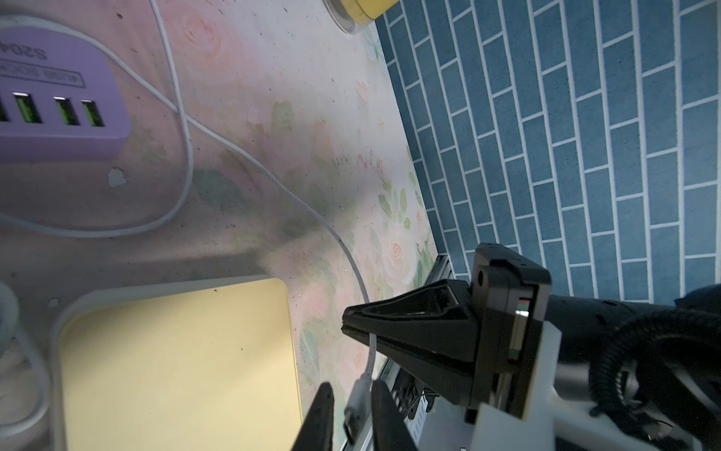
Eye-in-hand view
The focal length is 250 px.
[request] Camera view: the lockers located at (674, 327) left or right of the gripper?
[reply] not in the image
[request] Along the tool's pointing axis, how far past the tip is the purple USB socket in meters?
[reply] 0.07 m
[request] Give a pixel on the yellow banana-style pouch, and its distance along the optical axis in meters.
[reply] not in this picture
